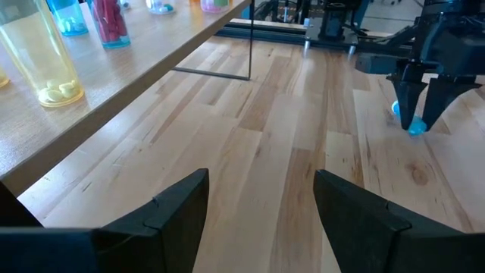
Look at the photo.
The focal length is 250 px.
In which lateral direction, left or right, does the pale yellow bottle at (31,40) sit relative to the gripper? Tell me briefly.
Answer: Left!
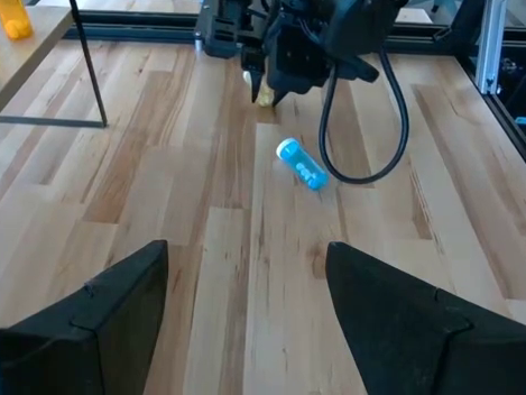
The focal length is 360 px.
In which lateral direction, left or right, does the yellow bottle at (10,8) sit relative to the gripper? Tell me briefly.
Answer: Left!
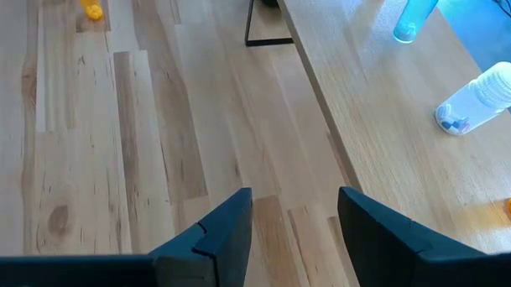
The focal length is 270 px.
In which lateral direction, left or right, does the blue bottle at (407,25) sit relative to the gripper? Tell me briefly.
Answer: Right!
